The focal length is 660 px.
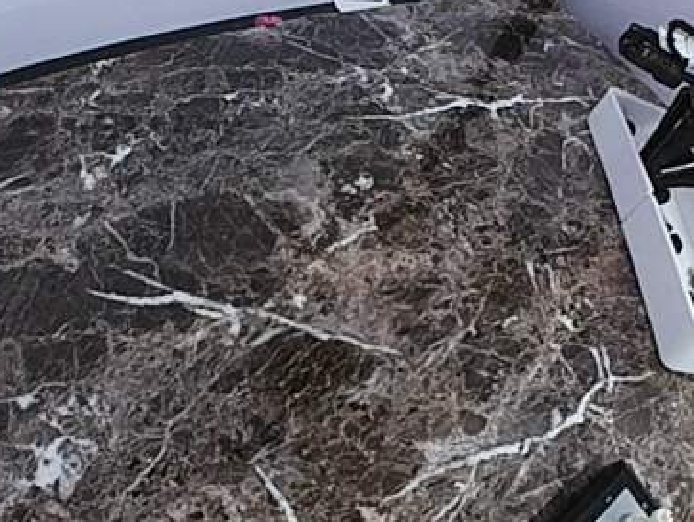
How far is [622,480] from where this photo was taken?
0.342 m

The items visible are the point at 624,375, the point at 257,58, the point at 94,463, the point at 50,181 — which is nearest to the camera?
the point at 94,463

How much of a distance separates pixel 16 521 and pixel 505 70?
0.534 meters

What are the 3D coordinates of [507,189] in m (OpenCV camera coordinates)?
(0.120, -0.054, 0.482)

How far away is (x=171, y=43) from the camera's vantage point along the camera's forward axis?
45.4 cm

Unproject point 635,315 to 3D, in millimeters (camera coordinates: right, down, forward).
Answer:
(211, 40, 450)

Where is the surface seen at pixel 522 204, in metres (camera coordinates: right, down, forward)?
(0.130, -0.042, 0.477)

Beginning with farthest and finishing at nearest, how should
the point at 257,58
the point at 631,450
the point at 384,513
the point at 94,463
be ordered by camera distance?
1. the point at 257,58
2. the point at 631,450
3. the point at 384,513
4. the point at 94,463

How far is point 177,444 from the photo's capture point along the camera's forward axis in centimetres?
29.3

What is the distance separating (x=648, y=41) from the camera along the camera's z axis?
0.424m

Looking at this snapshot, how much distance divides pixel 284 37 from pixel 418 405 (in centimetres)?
31.0

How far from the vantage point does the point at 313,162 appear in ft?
1.409

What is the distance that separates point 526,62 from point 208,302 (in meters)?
0.425

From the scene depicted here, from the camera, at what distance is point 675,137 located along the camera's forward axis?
1.523ft

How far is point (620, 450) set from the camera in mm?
374

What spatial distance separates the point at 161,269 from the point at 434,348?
159 millimetres

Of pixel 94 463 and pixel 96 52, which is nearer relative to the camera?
pixel 94 463

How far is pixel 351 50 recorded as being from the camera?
0.519m

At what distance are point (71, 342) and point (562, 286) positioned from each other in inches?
12.46

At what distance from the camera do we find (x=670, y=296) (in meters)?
0.435

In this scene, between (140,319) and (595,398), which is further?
(595,398)

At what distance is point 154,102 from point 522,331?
0.280 metres

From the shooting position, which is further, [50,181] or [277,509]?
[50,181]
